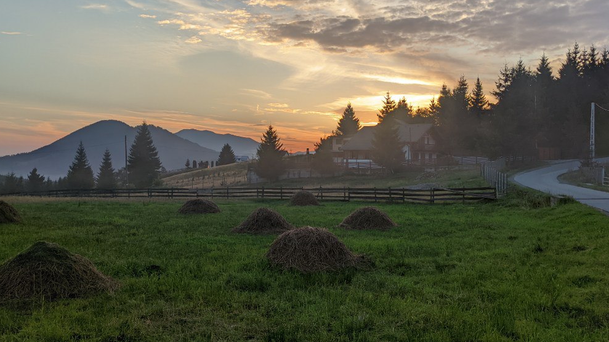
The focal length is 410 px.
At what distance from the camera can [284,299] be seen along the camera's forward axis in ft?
26.5

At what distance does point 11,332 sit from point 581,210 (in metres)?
19.7

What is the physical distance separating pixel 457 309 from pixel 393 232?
8.99 metres

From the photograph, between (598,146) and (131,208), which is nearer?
(131,208)

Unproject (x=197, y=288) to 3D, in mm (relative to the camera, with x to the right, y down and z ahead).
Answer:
(-2222, 2419, 8606)

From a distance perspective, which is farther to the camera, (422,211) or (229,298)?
(422,211)

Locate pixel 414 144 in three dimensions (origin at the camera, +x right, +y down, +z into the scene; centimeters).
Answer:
(1848, -457, 6995)

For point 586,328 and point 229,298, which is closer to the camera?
point 586,328

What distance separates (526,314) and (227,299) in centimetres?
529

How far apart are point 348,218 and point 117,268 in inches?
397

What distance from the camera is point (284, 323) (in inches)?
267

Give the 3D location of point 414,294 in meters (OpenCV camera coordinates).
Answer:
(2.18, 2.45, 8.36)

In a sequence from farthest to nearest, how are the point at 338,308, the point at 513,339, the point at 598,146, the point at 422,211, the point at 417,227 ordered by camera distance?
the point at 598,146
the point at 422,211
the point at 417,227
the point at 338,308
the point at 513,339

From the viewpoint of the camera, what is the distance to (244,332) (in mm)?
6497

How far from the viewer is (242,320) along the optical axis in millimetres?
7000

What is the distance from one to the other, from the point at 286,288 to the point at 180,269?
9.80ft

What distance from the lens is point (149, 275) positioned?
9.59 metres

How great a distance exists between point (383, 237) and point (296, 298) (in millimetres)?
7585

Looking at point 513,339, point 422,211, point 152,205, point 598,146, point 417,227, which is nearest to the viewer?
point 513,339

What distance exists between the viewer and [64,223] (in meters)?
18.7

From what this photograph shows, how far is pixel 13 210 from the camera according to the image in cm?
1885

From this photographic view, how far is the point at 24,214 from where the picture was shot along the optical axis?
21197mm

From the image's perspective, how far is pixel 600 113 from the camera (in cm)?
7294
